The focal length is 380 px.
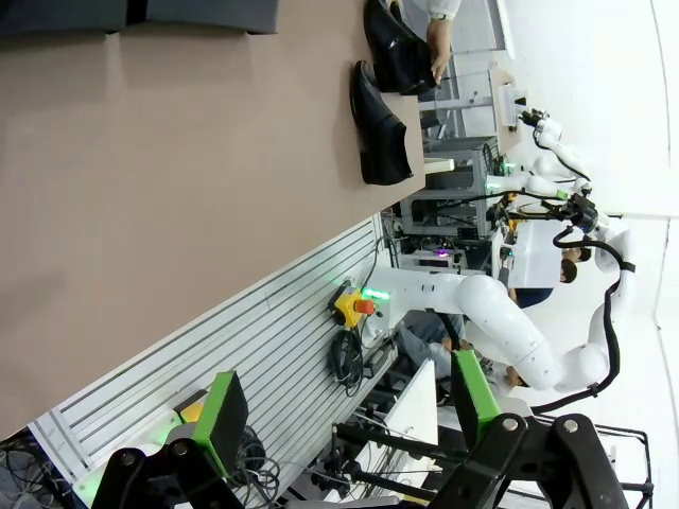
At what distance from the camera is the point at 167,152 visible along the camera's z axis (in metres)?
0.431

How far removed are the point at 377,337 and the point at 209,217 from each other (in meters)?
0.774

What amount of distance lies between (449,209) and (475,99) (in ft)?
2.744

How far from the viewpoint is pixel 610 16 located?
105.80 inches

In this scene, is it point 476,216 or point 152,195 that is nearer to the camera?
point 152,195

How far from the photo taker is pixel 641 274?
3.557 m

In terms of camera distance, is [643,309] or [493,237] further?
[643,309]

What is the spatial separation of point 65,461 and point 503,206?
2904mm

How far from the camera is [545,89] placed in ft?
11.192

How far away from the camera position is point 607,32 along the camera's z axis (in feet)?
9.142

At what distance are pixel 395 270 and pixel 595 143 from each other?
3.646 m

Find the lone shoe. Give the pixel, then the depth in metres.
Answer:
(381, 126), 0.758 metres

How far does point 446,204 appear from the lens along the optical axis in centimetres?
270.0

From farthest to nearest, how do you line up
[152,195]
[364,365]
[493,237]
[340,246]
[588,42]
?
[588,42]
[493,237]
[364,365]
[340,246]
[152,195]

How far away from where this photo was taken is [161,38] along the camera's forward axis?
394mm

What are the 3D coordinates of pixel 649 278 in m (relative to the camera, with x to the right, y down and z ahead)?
(3.644, 0.210, 3.506)

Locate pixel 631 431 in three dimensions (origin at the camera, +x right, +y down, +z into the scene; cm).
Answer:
(251.5, 147.4, 240.9)

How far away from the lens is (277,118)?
23.26 inches
